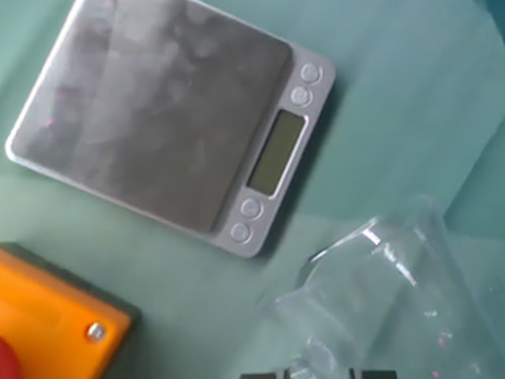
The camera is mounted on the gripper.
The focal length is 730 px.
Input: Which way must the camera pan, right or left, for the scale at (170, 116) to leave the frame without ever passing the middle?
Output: right
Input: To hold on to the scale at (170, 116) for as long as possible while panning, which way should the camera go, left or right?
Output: left
